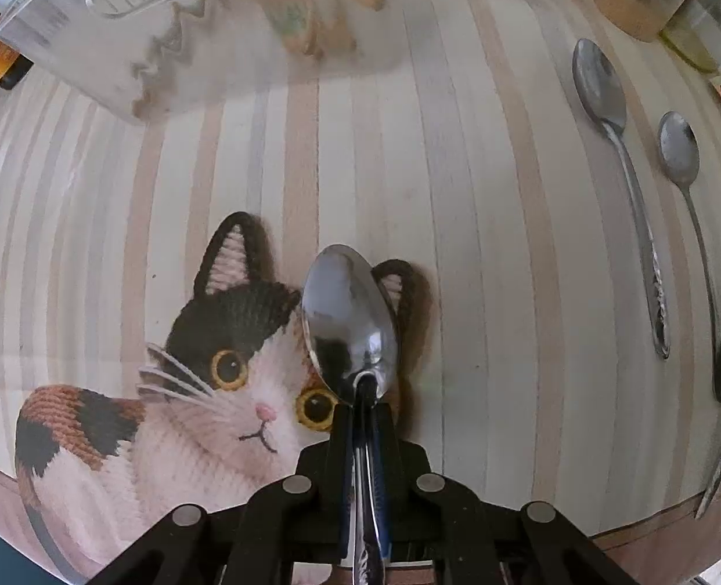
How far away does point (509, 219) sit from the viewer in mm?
131

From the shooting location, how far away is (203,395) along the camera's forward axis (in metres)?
0.129

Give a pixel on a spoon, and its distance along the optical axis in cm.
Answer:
[349,322], 11.9 cm

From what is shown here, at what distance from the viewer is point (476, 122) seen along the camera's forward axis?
138mm

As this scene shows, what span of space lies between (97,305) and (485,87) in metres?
0.211

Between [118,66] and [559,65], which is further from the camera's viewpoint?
[559,65]

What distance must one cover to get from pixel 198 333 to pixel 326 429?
64mm

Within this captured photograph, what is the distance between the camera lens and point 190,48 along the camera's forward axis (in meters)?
0.109

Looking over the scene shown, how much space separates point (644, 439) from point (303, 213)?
179mm

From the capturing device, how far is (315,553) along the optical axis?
0.187 ft

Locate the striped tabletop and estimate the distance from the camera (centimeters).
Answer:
(472, 217), 13.2 centimeters

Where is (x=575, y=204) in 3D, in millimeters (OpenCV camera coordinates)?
(91, -39, 130)

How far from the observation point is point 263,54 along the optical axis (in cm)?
12.5

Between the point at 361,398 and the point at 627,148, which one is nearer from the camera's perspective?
the point at 361,398

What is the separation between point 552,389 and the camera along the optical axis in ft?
0.395

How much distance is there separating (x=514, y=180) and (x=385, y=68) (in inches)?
3.11

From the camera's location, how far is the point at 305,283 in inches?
4.96

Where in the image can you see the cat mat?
(152, 421)

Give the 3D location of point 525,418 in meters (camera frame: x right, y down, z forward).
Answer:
(0.063, 0.047, 0.120)
